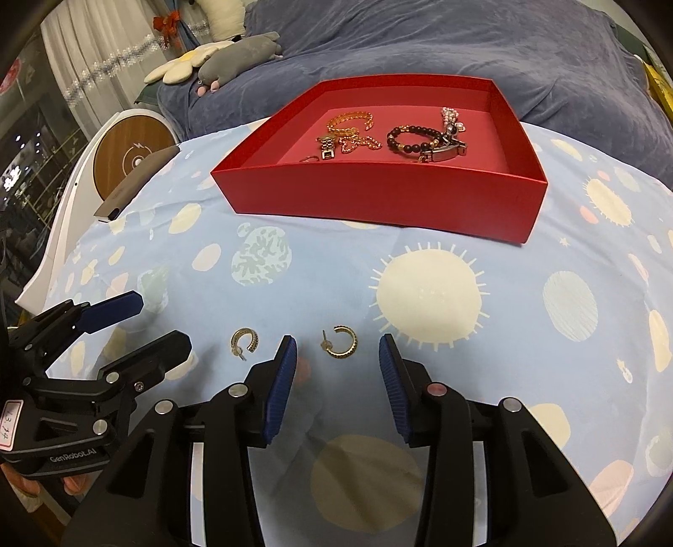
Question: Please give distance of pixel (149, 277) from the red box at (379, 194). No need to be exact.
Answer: About 22 cm.

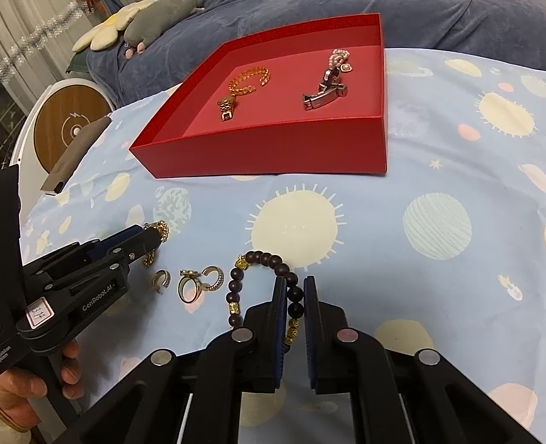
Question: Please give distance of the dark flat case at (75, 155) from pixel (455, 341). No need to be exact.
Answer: About 66 cm.

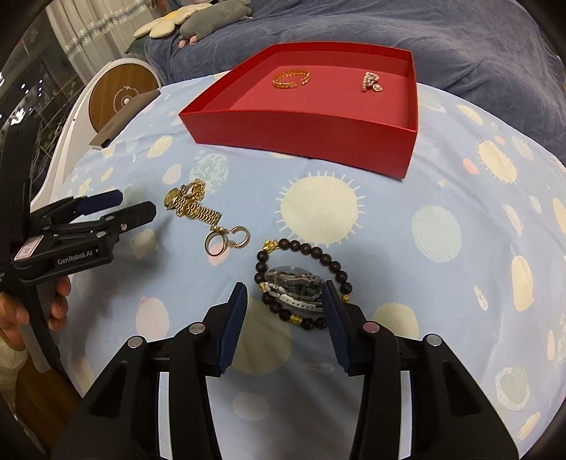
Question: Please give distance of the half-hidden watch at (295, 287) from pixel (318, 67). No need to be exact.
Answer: About 35 cm.

